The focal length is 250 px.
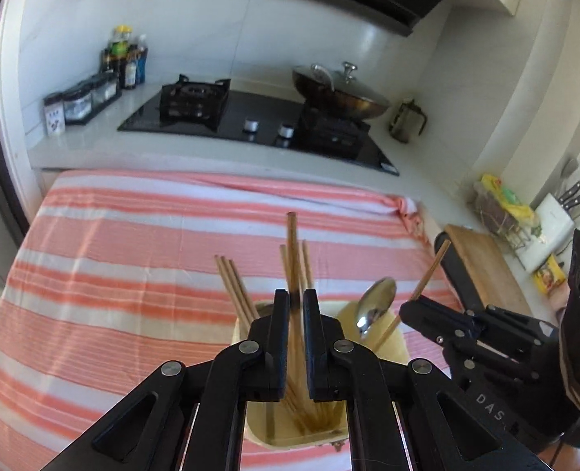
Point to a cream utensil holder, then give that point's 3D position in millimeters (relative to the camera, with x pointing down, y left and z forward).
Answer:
(397,351), at (117, -107, 218)

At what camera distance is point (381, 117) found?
3.264 feet

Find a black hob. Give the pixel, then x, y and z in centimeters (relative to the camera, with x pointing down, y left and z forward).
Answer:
(256, 122), at (-27.3, 8.2, 56.4)

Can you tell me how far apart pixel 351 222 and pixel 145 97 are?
2.417 ft

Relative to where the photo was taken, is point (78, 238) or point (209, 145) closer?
point (78, 238)

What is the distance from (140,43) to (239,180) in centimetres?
75.2

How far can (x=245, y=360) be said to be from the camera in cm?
7.3

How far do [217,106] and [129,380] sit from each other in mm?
660

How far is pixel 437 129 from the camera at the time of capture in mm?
797

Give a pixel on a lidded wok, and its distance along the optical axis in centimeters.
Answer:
(337, 93), 55.8 centimeters

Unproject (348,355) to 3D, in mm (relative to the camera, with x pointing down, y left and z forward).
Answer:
(39, -19, 74)

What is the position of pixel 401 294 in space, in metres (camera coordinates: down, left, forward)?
(0.110, -0.208, 0.430)

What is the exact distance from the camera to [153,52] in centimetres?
67.5

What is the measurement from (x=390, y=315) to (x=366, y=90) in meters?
0.654

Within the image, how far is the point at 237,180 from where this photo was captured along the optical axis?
1.561 feet

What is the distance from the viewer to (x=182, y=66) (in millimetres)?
755

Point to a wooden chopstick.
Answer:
[293,248]

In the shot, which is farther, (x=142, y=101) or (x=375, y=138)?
(x=375, y=138)

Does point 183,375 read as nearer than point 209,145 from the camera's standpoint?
Yes

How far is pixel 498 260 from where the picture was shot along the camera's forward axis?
49.0cm

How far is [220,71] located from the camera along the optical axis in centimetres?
80.6
